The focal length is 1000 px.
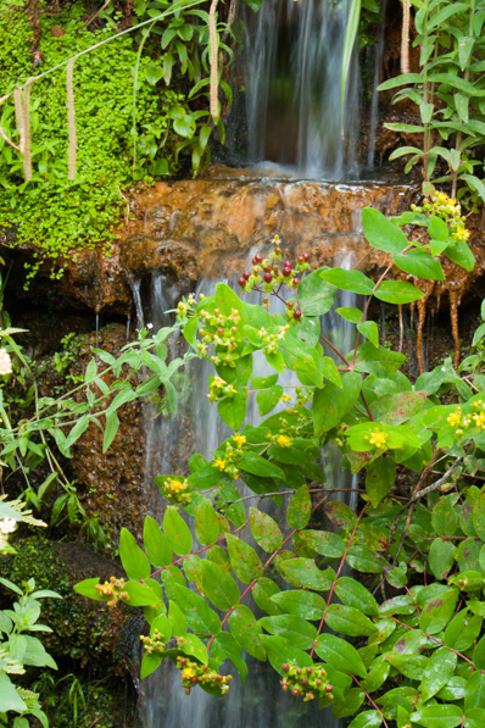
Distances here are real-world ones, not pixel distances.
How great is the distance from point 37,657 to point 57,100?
2.26 meters

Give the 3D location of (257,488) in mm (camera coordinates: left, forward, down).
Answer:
(-42, 2693, 338)

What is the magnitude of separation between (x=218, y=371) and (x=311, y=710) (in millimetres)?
1383

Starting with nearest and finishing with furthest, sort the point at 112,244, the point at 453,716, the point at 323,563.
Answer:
1. the point at 453,716
2. the point at 323,563
3. the point at 112,244

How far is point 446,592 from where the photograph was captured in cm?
249

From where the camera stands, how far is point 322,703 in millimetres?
2441

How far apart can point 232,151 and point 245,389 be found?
2158 mm

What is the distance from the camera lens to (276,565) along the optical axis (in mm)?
2595

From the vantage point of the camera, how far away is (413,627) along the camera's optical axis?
8.32 ft

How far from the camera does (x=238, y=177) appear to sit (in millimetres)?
3985

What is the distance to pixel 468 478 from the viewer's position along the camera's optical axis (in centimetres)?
290

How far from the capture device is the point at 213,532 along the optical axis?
8.09 feet

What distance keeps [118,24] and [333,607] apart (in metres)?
2.52

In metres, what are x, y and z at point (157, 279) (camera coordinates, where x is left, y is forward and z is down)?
(0.29, 3.52, -0.28)

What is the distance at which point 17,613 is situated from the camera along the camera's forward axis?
86.7 inches

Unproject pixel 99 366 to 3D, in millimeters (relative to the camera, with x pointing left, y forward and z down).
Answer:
(506, 3603, 14)

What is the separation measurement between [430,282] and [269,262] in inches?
32.5

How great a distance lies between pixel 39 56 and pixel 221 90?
699 millimetres

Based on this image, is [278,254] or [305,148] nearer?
[278,254]

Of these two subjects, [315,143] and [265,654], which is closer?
[265,654]

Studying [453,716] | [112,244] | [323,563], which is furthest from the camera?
[112,244]

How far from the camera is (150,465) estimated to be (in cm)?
340
